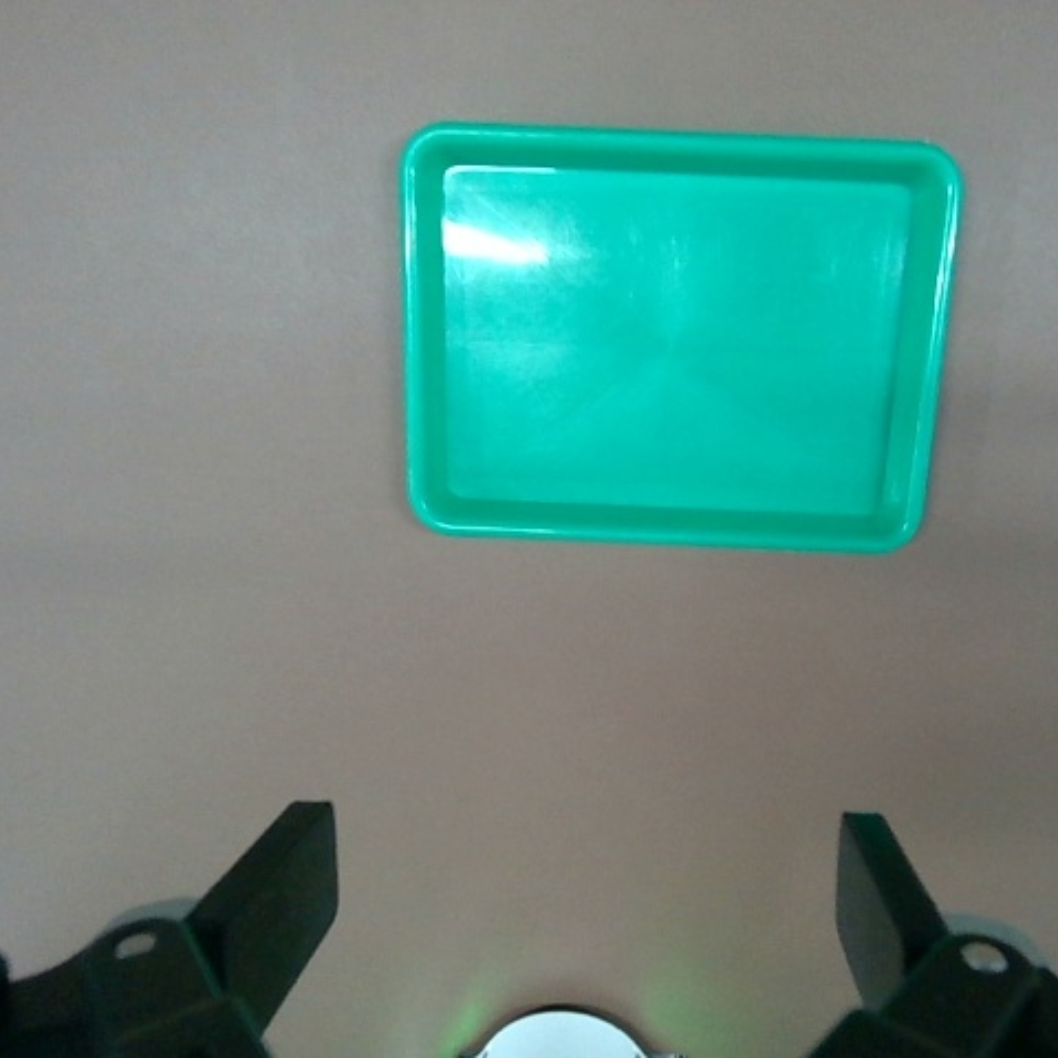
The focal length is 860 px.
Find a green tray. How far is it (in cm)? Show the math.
Pixel: (675, 331)
Edge pixels: (406, 327), (942, 348)
Size in the image = √((942 - 406)² + (348 - 327)²) = 536 px
Physical size ≈ 33.5 cm
Depth = focal length × physical size / size in the image = 860 × 33.5 / 536 = 53.8 cm
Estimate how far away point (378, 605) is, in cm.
60.4
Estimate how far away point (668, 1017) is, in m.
0.696
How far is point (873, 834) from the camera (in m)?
0.138
